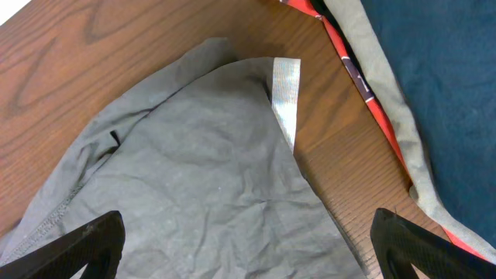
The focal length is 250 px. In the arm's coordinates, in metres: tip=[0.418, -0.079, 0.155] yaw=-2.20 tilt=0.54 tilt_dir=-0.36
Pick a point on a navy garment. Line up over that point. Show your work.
Navy garment: pixel (436, 34)
Going straight down, the gripper lands at: (272, 188)
Offset right in the picture ≈ 0.129 m
Offset up in the picture ≈ 0.124 m
Picture right, in the arm's axes = (cos(yaw), sin(yaw)) = (cos(-2.20), sin(-2.20)) = (-0.589, -0.808)
Picture up, in the arm's axes = (-sin(yaw), cos(yaw)) = (0.808, -0.589)
Move = offset right × picture right + offset up × picture up = 0.129 × (-0.589, -0.808) + 0.124 × (0.808, -0.589) = (0.024, -0.177) m
Target = tip + move = (0.418, -0.079) + (0.024, -0.177) = (0.442, -0.256) m
Distance to move = √(0.024² + (-0.177)²) = 0.179 m
Already lined up (within 0.02 m)? 0.179 ≥ 0.02, so no
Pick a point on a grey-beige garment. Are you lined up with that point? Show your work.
Grey-beige garment: pixel (205, 187)
Going straight down, the gripper lands at: (272, 188)
Offset right in the picture ≈ -0.069 m
Offset up in the picture ≈ 0.000 m
Picture right, in the arm's axes = (cos(yaw), sin(yaw)) = (cos(-2.20), sin(-2.20)) = (-0.589, -0.808)
Picture up, in the arm's axes = (-sin(yaw), cos(yaw)) = (0.808, -0.589)
Move = offset right × picture right + offset up × picture up = -0.069 × (-0.589, -0.808) + 0.000 × (0.808, -0.589) = (0.041, 0.056) m
Target = tip + move = (0.418, -0.079) + (0.041, 0.056) = (0.459, -0.023) m
Distance to move = √(0.041² + 0.056²) = 0.069 m
Lined up (within 0.02 m)? 0.069 ≥ 0.02, so no
